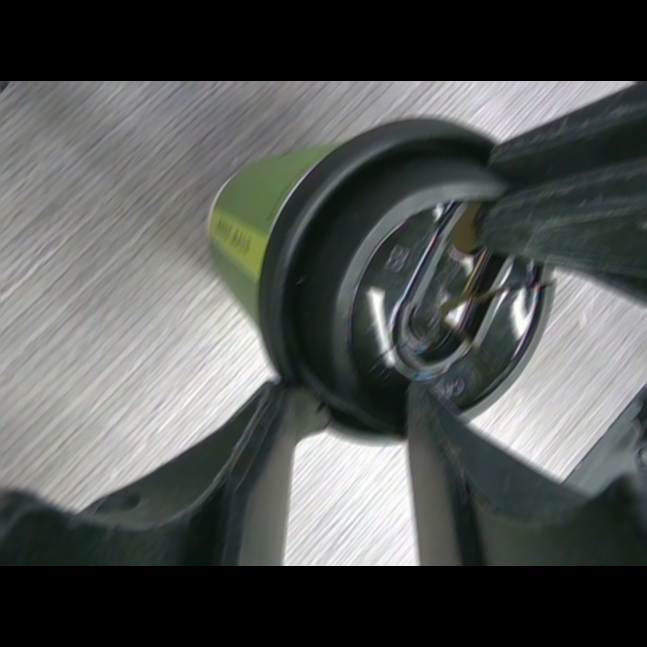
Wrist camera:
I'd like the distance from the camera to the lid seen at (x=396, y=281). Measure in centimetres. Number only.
13.4
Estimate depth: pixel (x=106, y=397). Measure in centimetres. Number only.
23.7
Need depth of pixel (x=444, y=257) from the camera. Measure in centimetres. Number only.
13.6
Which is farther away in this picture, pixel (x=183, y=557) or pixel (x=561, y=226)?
pixel (x=561, y=226)
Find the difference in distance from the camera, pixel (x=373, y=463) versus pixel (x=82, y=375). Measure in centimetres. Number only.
7.9
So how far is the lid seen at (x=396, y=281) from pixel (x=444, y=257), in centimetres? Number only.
1.4
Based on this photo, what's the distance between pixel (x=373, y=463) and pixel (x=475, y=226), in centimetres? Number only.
20.2
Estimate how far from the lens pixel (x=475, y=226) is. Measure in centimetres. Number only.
13.4
